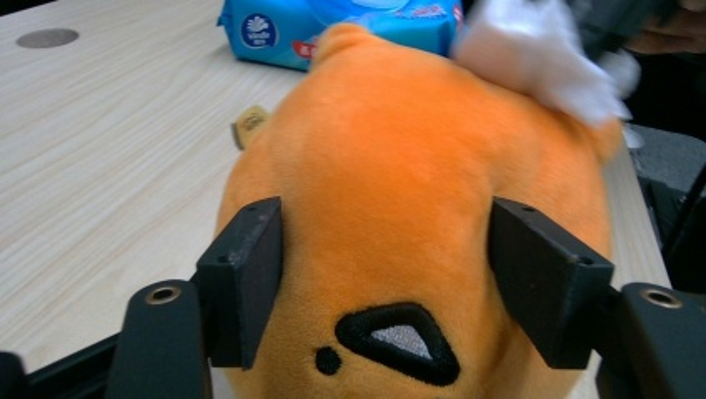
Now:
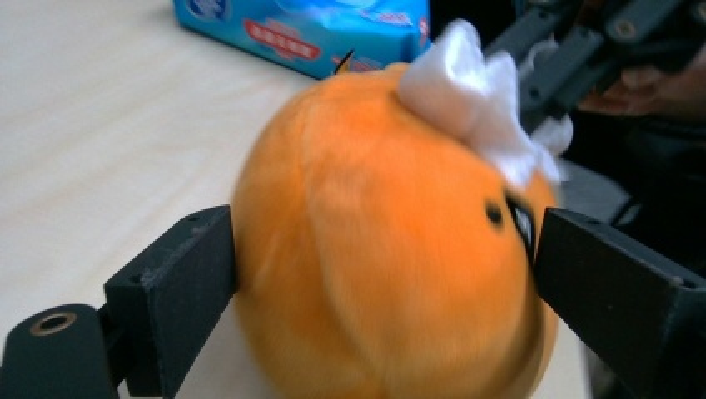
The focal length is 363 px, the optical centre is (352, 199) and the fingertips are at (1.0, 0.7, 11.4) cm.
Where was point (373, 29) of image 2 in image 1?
[410, 25]
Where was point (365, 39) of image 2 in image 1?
[404, 35]
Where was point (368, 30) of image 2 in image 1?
[405, 27]
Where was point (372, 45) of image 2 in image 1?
[410, 40]
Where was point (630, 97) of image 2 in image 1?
[695, 29]
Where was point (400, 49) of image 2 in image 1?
[438, 39]
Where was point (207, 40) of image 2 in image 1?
[262, 67]
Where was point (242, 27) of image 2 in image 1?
[291, 49]
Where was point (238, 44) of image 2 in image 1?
[289, 64]
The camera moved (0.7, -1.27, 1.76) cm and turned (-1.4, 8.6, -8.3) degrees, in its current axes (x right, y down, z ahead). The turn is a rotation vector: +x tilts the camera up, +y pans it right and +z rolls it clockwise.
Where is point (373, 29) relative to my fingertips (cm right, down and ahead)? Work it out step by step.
In image 1: (410, 25)
Lens distortion: small
With the camera's turn undone = (410, 25) rotated by (1.4, -8.6, 8.3) degrees = (380, 23)
Shift in x = 380 - 373 = 7 px, too small to triangulate
Estimated depth ≈ 26.2 cm
Right of the camera = (x - centre x) · depth / focal length = (373 - 352) · 26.2 / 363 = 1.5 cm
Down from the camera = (y - centre y) · depth / focal length = (29 - 199) · 26.2 / 363 = -12.3 cm
From the fingertips = (right, down, depth) - fingertips = (1.5, -12.3, 26.2) - (1.0, 0.7, 11.4) = (0.5, -13.0, 14.8) cm
Between the fingers? no
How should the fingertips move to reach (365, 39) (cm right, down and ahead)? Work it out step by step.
In image 1: (404, 35)
Lens distortion: small
With the camera's turn undone = (404, 35) rotated by (1.4, -8.6, 8.3) degrees = (373, 32)
Shift in x = 373 - 365 = 8 px, too small to triangulate
Estimated depth ≈ 26.3 cm
Right of the camera = (x - centre x) · depth / focal length = (365 - 352) · 26.3 / 363 = 0.9 cm
Down from the camera = (y - centre y) · depth / focal length = (39 - 199) · 26.3 / 363 = -11.6 cm
From the fingertips = (right, down, depth) - fingertips = (0.9, -11.6, 26.3) - (1.0, 0.7, 11.4) = (-0.1, -12.3, 14.9) cm
Between the fingers? no
